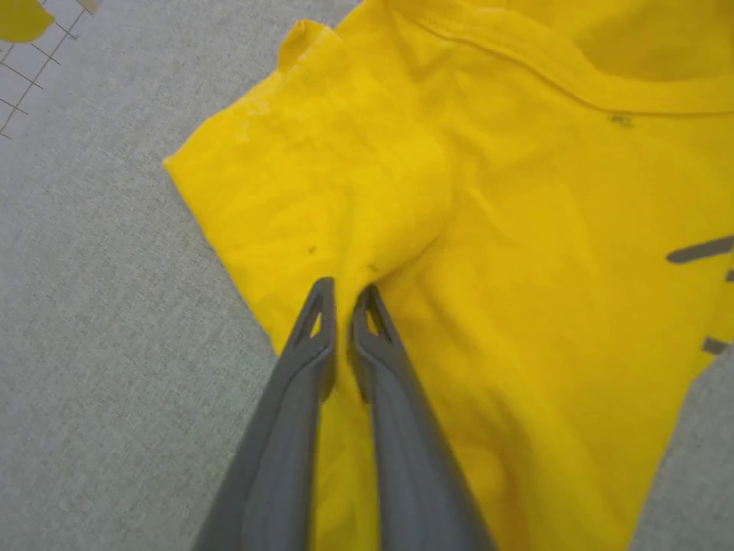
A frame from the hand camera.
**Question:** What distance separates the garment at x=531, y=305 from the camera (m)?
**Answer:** 0.119 m, roughly.

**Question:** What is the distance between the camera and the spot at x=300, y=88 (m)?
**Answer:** Roughly 0.144 m from the viewpoint.

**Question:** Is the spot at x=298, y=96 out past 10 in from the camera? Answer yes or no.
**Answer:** no

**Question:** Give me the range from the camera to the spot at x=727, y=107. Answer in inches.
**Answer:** That's 4.9 in.

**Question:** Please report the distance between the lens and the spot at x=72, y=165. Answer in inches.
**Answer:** I'd say 6.5 in.

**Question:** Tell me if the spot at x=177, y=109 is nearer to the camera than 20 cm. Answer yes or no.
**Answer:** yes

